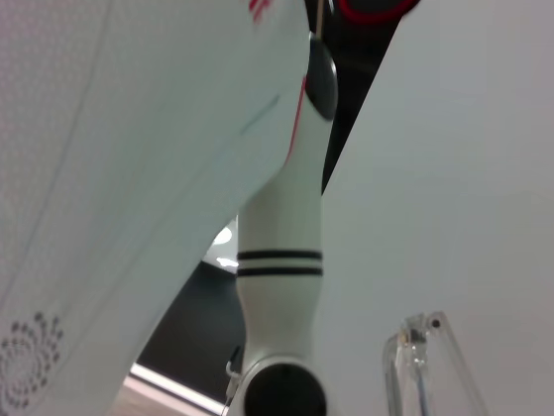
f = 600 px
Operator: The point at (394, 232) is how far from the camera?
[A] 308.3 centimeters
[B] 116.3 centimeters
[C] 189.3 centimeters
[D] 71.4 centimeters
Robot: D
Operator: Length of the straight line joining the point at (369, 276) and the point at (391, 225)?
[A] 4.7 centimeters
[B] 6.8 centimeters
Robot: B
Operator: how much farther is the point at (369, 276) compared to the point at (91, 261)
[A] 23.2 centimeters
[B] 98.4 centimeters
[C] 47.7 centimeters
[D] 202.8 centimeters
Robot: C
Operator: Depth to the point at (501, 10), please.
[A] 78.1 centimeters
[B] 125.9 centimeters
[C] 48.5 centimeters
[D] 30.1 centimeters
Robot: A
